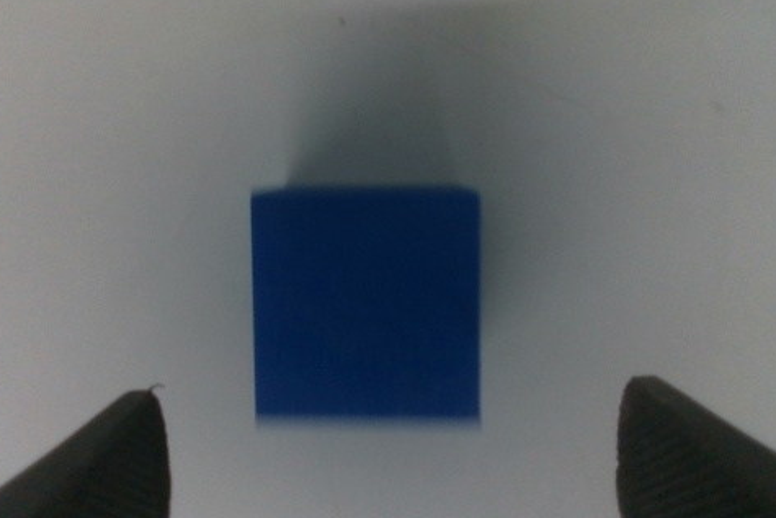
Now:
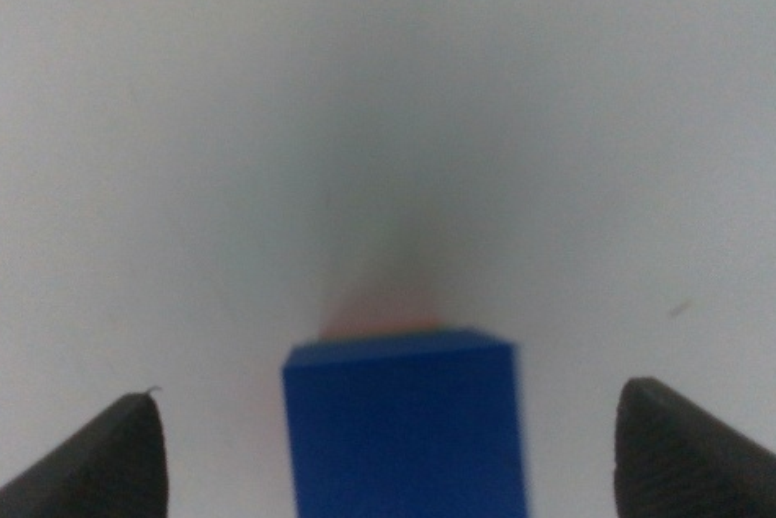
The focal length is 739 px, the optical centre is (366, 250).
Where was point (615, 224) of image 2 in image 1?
out of view
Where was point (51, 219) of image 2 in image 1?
out of view
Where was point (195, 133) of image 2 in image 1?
out of view
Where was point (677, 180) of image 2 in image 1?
out of view
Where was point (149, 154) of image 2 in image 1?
out of view
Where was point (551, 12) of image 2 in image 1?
out of view
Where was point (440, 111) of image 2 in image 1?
out of view
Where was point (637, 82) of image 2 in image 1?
out of view
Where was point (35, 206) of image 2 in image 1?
out of view
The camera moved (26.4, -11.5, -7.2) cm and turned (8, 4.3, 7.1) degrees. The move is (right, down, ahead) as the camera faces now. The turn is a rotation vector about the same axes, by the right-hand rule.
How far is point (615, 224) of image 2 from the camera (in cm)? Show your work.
Same point in image 1: out of view, so can't triangulate
Depth ≈ 29.2 cm
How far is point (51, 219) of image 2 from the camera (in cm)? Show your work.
Same point in image 1: out of view, so can't triangulate
Depth ≈ 28.3 cm
